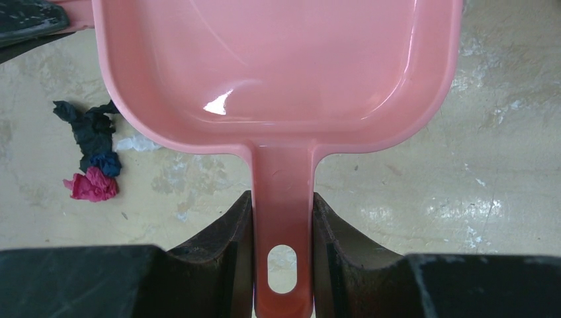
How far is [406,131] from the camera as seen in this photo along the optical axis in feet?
0.378

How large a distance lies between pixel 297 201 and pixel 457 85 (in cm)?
21.2

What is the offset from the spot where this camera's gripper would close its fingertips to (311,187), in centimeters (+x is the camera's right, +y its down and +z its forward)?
(1.3, -1.6, -3.1)

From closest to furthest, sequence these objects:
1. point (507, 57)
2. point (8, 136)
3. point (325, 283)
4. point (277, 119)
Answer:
1. point (325, 283)
2. point (277, 119)
3. point (507, 57)
4. point (8, 136)

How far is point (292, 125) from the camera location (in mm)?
149

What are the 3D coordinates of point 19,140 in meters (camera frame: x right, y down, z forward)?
(-0.475, -0.041, 0.506)

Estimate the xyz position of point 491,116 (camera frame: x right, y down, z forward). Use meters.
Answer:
(0.175, -0.039, 0.242)

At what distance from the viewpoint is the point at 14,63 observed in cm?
47.9

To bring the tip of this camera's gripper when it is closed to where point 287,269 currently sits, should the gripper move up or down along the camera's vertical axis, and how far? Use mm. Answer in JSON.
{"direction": "down", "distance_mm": 100}

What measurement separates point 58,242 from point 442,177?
61.4 centimetres

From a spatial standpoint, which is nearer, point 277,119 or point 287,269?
point 277,119

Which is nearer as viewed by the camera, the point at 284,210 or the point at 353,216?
the point at 284,210

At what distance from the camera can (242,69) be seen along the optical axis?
0.455 ft

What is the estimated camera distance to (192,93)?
0.141 metres

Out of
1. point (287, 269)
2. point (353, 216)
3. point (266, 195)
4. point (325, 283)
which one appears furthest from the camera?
point (287, 269)

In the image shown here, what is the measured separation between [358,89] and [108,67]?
0.109m

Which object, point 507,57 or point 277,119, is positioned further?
point 507,57

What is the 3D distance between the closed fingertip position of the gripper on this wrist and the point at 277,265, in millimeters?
217

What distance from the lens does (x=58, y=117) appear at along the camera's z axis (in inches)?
18.00

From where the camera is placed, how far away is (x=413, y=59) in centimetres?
13.2

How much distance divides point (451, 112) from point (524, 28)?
8.1 cm

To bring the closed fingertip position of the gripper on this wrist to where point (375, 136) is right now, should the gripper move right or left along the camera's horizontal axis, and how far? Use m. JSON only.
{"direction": "right", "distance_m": 0.039}

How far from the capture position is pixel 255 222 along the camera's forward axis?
0.116 metres

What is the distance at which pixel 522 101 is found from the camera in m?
0.232

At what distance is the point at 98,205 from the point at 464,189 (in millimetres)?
496

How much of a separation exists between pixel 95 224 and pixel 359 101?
1.589ft

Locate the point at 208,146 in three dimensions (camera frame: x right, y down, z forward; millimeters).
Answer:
(-31, -7, 114)
